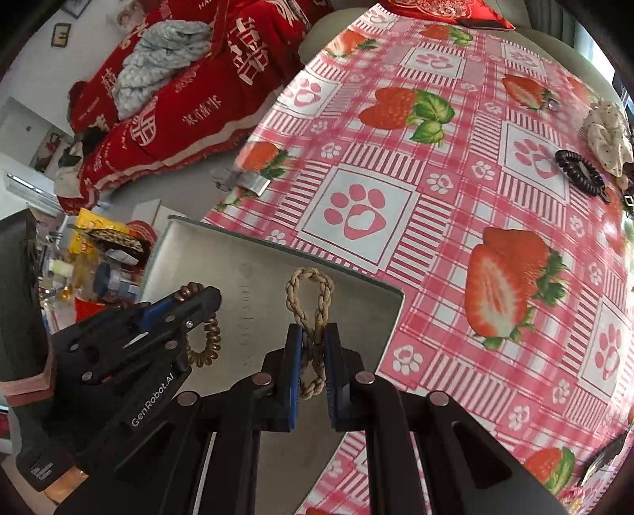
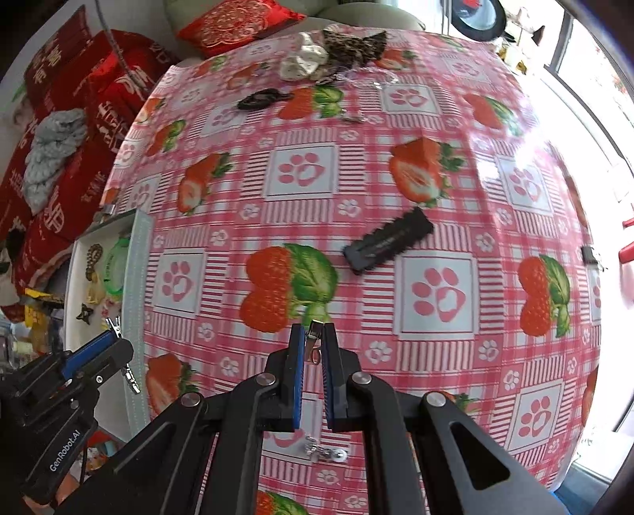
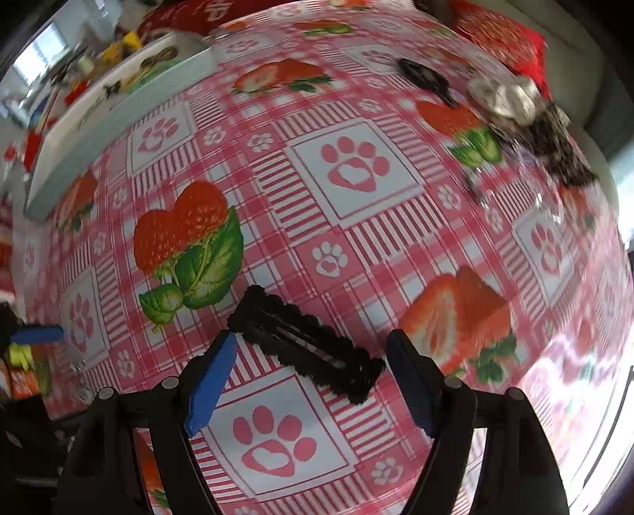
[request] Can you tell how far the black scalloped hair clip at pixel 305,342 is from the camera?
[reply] 11.7 cm.
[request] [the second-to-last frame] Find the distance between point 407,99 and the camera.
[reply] 23.4 cm.
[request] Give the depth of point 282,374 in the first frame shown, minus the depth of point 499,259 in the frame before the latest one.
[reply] -9.2 cm.
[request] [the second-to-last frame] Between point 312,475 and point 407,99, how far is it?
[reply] 42.3 cm.
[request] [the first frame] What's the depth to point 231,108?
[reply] 76.0 cm.
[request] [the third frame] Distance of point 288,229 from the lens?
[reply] 13.7 cm.
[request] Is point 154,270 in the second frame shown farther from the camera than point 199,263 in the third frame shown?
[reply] Yes.
